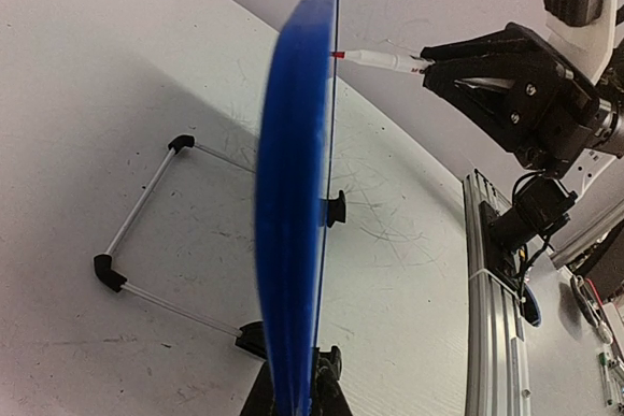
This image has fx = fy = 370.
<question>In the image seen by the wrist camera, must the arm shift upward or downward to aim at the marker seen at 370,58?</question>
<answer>up</answer>
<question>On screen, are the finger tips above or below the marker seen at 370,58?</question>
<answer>below</answer>
